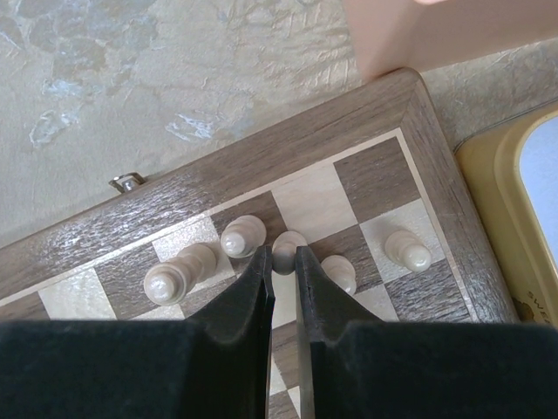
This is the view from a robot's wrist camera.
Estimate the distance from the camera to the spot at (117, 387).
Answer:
about 3.1 cm
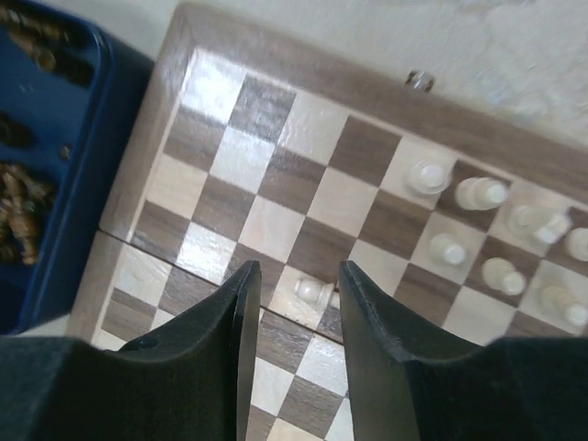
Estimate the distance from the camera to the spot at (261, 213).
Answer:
about 22.7 cm
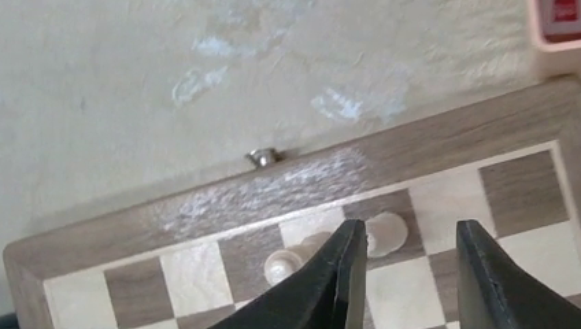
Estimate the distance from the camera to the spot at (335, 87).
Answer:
about 28.6 cm
